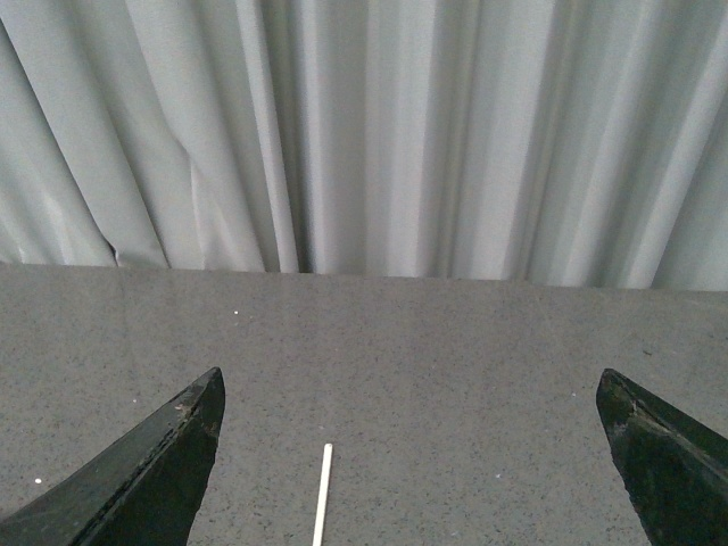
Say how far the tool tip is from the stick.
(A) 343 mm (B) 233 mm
(A)
